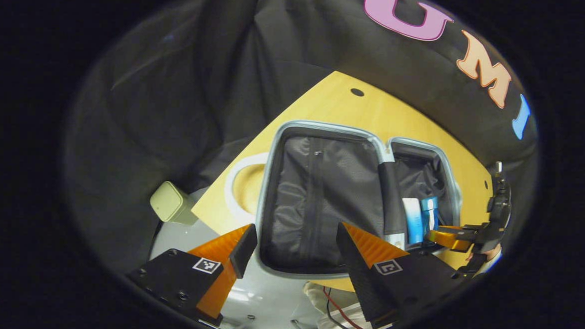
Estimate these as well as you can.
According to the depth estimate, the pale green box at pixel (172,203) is 24.7 inches from the camera.
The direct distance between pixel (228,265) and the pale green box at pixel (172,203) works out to 32.2 inches.
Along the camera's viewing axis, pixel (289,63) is 24.5 inches out.
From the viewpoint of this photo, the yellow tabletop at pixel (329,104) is 17.5 inches away.
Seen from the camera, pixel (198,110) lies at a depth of 22.1 inches.
